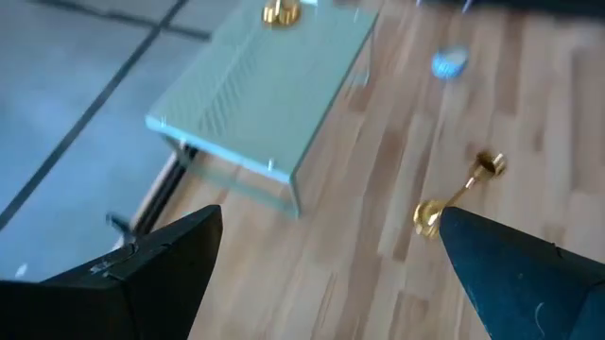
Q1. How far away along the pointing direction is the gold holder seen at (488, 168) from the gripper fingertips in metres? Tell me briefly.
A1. Close to 0.20 m.

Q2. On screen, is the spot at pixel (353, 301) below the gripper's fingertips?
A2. Yes.

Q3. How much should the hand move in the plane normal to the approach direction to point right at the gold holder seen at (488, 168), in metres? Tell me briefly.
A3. It's 0.18 m right and 0.05 m down.

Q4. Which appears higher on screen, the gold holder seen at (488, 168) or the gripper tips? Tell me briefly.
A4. In the photo, the gold holder seen at (488, 168) appears higher than the gripper tips.

